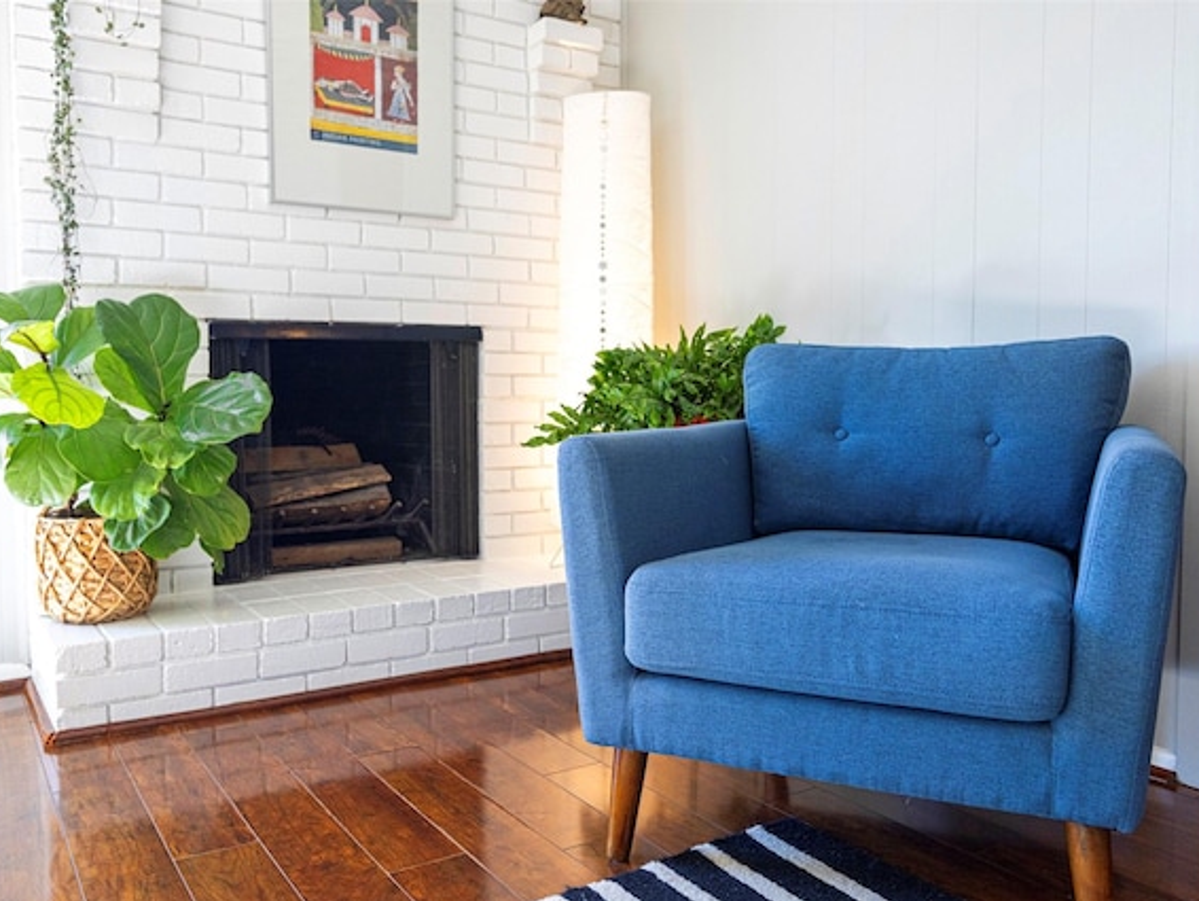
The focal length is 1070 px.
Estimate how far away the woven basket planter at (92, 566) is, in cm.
237.3
